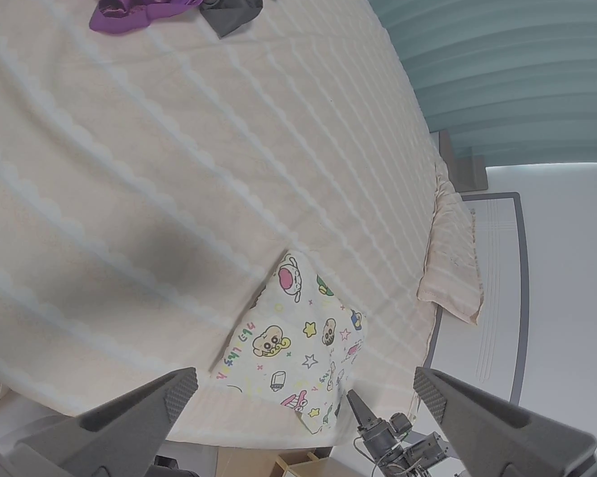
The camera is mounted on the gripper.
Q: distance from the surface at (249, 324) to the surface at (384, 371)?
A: 0.534 m
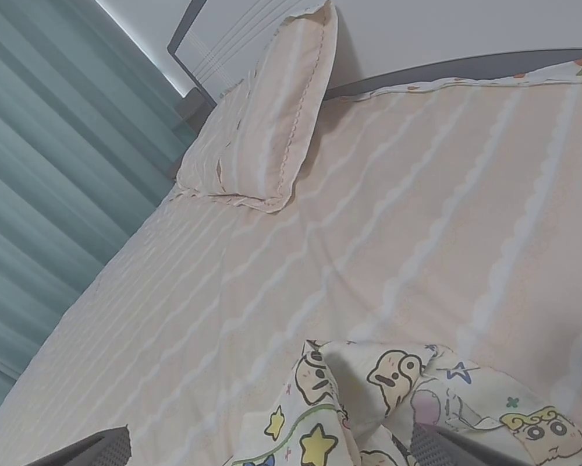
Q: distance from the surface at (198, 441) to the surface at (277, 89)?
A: 0.575 m
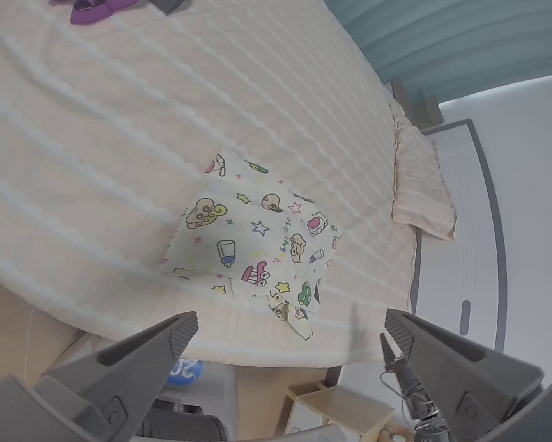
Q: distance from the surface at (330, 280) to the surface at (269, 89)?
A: 0.451 m
